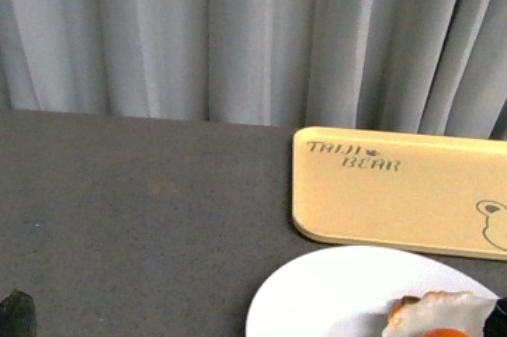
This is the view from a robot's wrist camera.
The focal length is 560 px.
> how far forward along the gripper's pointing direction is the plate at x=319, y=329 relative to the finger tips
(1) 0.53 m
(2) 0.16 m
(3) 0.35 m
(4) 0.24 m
4
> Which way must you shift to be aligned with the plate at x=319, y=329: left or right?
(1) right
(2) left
1
